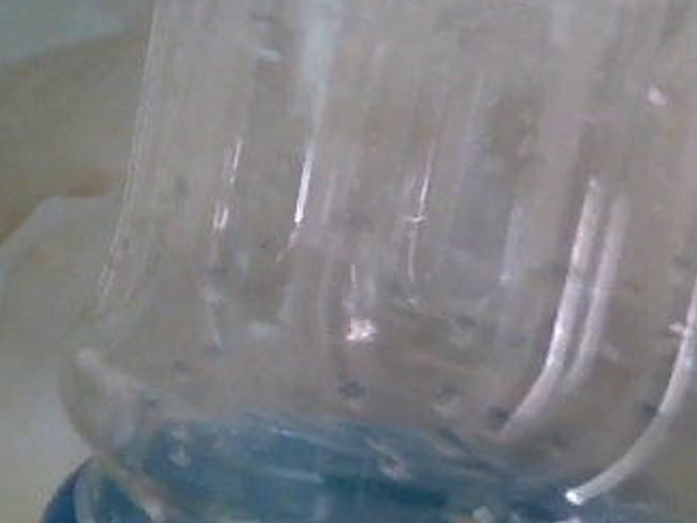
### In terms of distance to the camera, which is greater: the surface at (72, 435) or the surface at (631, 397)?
From the camera's viewpoint, the farther of the surface at (72, 435) and the surface at (631, 397) is the surface at (72, 435).

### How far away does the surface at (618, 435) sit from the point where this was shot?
Relative to the camera, the surface at (618, 435) sits at a depth of 102 millimetres.

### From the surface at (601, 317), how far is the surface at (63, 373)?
The distance from the surface at (601, 317) to the surface at (63, 373) is 85 millimetres.

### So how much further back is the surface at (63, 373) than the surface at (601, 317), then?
From the camera, the surface at (63, 373) is more distant than the surface at (601, 317) by 35 millimetres.

